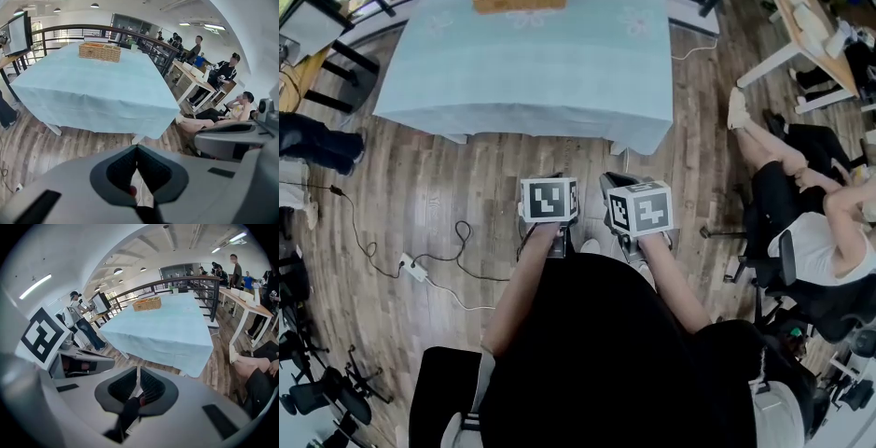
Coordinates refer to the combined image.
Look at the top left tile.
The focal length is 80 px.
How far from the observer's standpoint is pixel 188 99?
7.260 ft

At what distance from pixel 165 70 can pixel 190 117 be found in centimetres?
112.7

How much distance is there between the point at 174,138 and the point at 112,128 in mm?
1075

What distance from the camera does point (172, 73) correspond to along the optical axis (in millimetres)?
3313

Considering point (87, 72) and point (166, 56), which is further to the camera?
point (166, 56)

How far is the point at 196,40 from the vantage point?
145.3 cm

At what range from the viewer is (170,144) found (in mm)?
1116

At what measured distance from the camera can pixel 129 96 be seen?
33.9 centimetres

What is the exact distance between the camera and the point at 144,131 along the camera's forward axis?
542 mm

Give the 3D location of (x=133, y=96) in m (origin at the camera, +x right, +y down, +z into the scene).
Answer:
(-0.028, -0.065, 0.345)

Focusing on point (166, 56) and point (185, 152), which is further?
point (166, 56)

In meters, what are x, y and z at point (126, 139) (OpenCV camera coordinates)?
(-0.156, 0.343, 0.962)

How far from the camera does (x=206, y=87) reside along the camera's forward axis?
4.026ft

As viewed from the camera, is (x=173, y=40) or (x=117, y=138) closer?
(x=117, y=138)

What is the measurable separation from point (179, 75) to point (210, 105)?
191.7 cm

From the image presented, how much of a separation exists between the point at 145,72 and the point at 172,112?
337 millimetres

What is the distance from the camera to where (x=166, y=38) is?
149.32 inches

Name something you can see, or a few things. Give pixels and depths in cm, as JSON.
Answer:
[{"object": "basket", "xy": [99, 51], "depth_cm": 43.6}]
